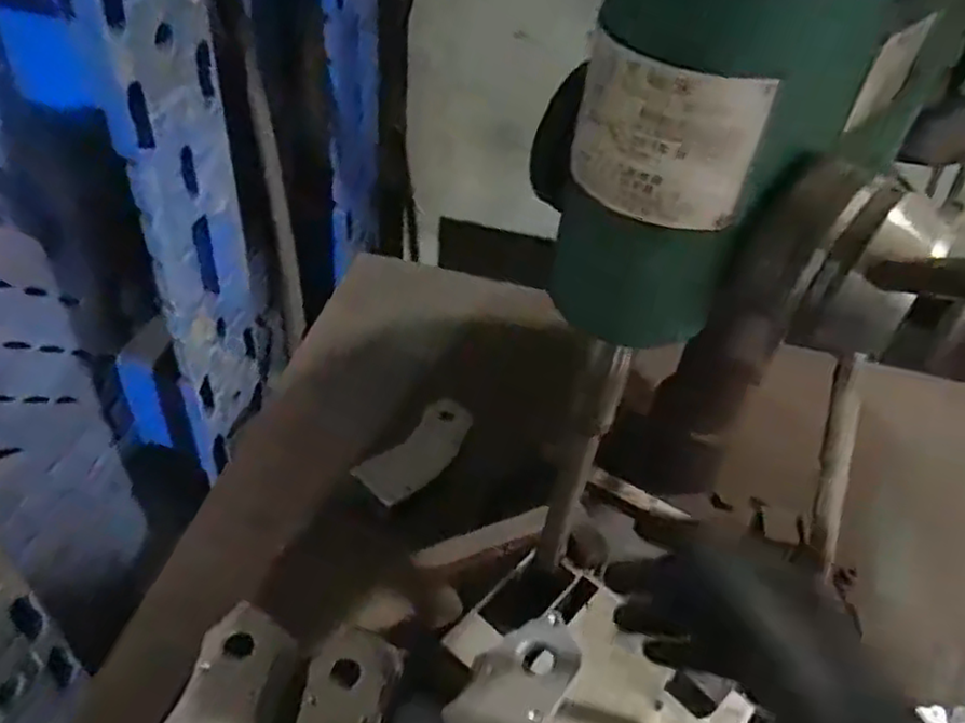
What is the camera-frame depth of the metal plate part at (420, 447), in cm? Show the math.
Edge pixels: (370, 493), (468, 411)
Actual size across the view ≈ 13.7 cm
Size in pixels = √((468 - 370)² + (493 - 411)²) = 128 px
Focal length ≈ 740 px
Distance from the camera = focal length × actual size / size in pixels = 740 × 13.7 / 128 = 79.2 cm
